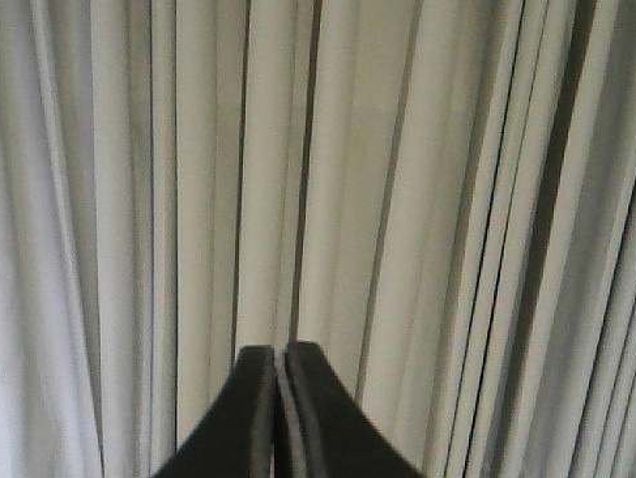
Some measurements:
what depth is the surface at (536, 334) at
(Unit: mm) Roughly 1175 millimeters.
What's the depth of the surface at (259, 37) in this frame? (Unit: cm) Maybe 97.6 centimeters.
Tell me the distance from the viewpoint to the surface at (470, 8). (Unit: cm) Maybe 102.1 centimeters.
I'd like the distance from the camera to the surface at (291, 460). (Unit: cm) Estimated at 9.7 centimeters.
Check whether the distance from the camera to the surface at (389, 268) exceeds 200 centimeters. No.
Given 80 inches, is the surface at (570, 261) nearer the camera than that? Yes.
